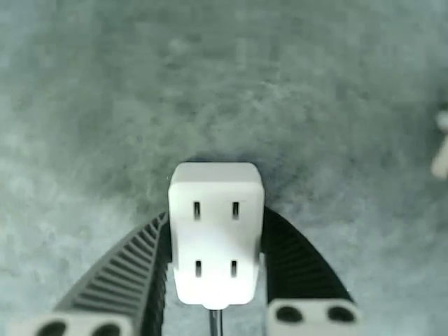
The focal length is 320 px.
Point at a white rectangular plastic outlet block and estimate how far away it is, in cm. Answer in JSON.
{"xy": [217, 199], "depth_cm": 9.9}
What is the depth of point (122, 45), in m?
0.090
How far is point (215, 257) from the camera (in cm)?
10.8
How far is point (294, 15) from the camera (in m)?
0.088
